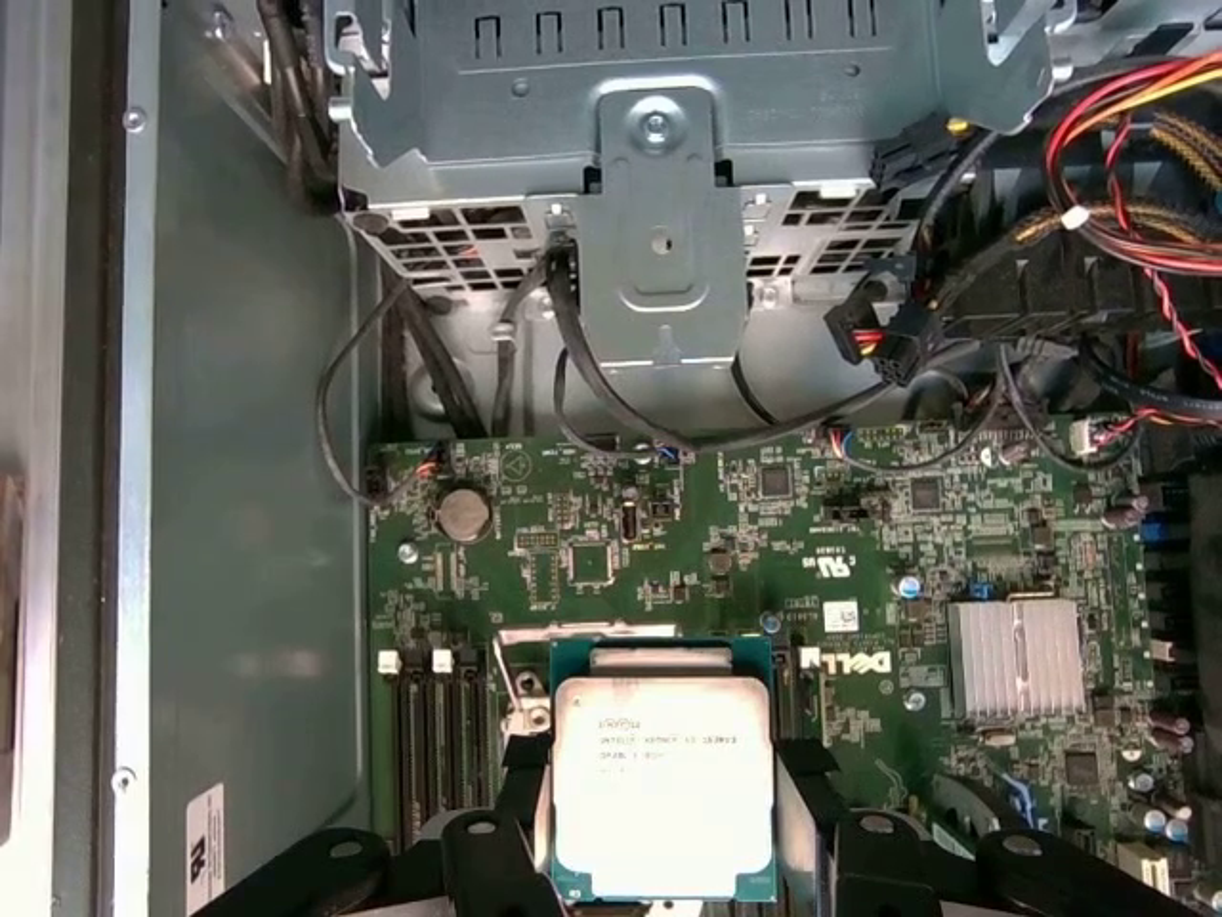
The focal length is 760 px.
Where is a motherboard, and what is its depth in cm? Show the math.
Position in the image: (898, 591)
Edges: (370, 617), (1154, 665)
Apparent size = sqrt((1154 - 370)**2 + (665 - 617)**2) = 785 px
Actual size ~ 30.3 cm
Depth = focal length * actual size / apparent size = 760 * 30.3 / 785 = 29.3 cm
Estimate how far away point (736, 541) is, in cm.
29.5
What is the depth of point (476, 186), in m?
0.23
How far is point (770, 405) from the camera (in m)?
0.31
